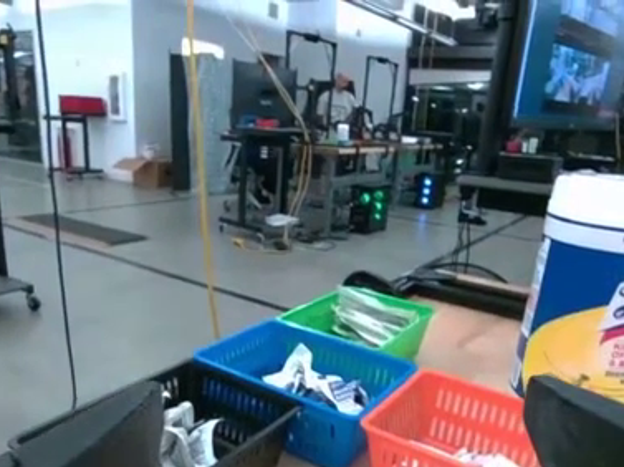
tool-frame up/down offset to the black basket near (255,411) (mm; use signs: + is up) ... -156
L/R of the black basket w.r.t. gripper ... left
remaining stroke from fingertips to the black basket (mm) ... 251
